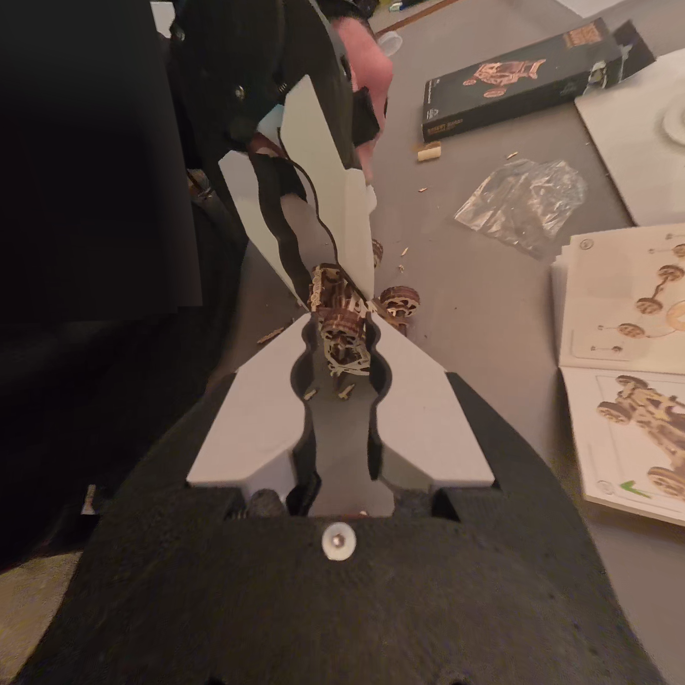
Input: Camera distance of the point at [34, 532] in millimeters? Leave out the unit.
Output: 226
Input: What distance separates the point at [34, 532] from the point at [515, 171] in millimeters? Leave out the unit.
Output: 508
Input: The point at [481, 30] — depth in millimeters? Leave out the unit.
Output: 423
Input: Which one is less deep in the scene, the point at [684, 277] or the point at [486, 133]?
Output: point at [684, 277]
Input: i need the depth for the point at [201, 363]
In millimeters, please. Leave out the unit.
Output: 300
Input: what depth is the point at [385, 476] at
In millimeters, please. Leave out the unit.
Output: 74
